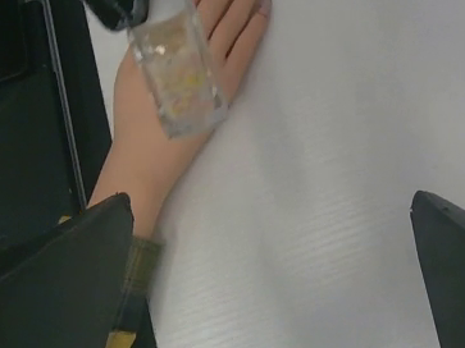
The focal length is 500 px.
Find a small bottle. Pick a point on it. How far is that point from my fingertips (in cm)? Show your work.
Where the fingertips would meet: pixel (270, 208), depth ≈ 14.9 cm
Small bottle: pixel (169, 46), depth ≈ 13.8 cm
Ahead = object depth − fingertip depth = 13.8 − 14.9 = -1.1 cm
Right of the fingertips ≈ -2.8 cm
Down from the fingertips ≈ -4.6 cm
Distance = √(ahead² + right² + down²) = √((-1.1)² + (-2.8)² + (-4.6)²) = 5.5 cm
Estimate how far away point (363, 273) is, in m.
0.311
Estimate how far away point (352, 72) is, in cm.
34.4
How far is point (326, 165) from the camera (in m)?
0.332
